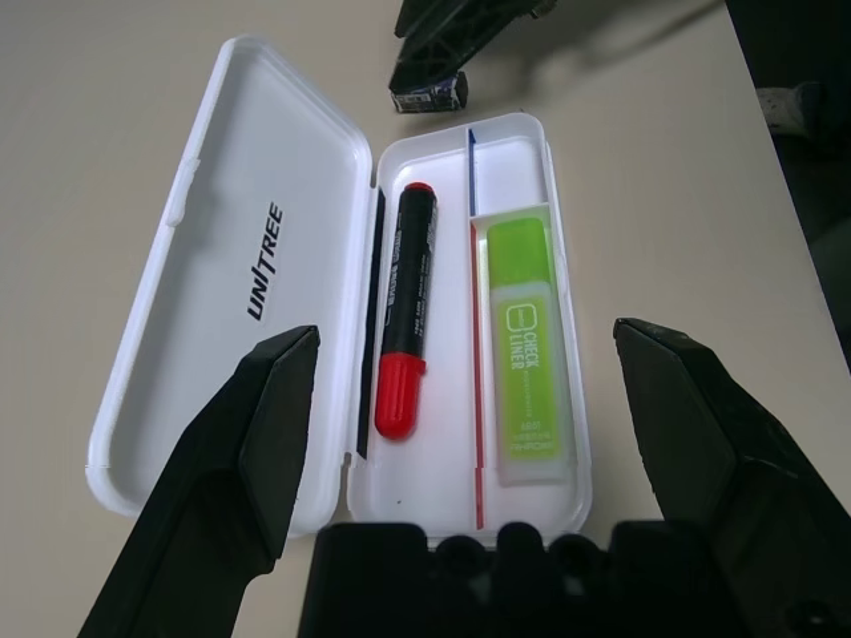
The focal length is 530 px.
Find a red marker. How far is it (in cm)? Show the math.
Pixel: (399, 309)
Edge pixels: (387, 310), (426, 313)
Apparent span = sqrt((426 - 387)^2 + (313 - 310)^2) = 39 px
Actual span ≈ 1.6 cm
Depth = focal length * actual span / apparent span = 530 * 1.6 / 39 = 21.7 cm
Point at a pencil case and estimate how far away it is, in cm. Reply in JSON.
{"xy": [240, 251], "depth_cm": 19.1}
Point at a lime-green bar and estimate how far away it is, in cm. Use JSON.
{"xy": [524, 340], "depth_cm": 19.6}
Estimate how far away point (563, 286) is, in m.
0.211
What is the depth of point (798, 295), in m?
0.188
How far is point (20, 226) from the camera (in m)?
0.377
